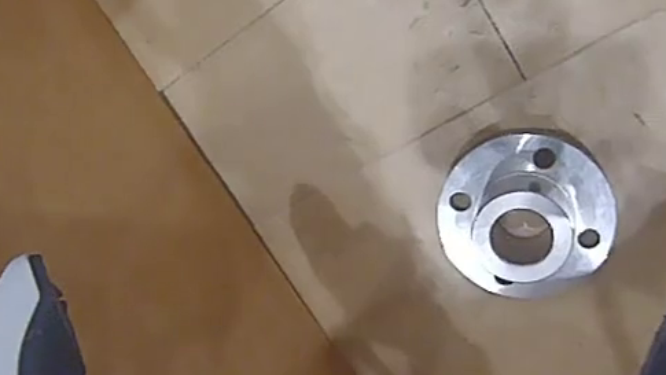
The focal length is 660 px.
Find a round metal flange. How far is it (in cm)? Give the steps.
Position in the image: (523, 212)
Endpoints: (437, 214), (615, 214)
Apparent size = 615 − 437 = 178 px
Physical size ≈ 5.6 cm
Depth = focal length × physical size ÷ apparent size = 660 × 5.6 ÷ 178 = 20.8 cm
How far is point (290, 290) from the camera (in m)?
0.254
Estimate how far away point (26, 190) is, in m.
0.172
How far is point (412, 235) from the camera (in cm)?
23.4
